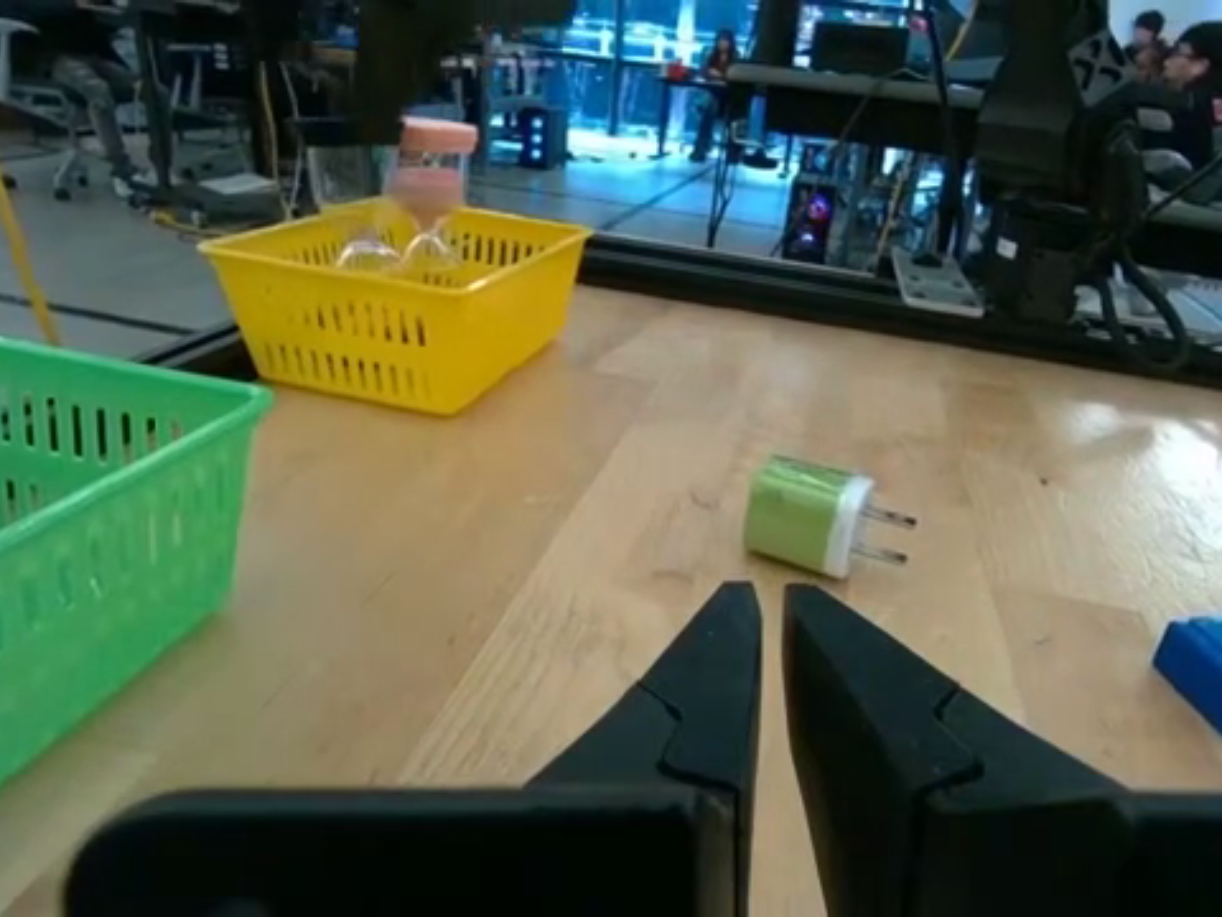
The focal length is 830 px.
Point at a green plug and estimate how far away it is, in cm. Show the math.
Position in the image: (805, 513)
Edges: (817, 570), (842, 469)
Apparent span = sqrt((842 - 817)^2 + (570 - 469)^2) = 104 px
True span ≈ 3.3 cm
Depth = focal length * true span / apparent span = 830 * 3.3 / 104 = 26.3 cm
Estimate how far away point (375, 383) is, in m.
0.326
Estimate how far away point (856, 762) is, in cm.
7.4
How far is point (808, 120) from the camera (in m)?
0.907
